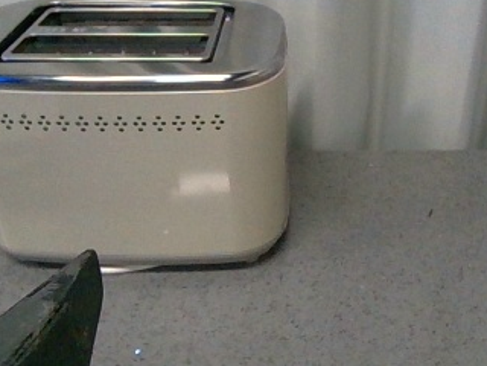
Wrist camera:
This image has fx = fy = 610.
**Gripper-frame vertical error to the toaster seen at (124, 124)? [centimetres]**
down: 13.5 cm

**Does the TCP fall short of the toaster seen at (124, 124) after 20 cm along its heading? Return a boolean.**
true

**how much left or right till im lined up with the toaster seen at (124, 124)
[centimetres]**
left: 12.2 cm

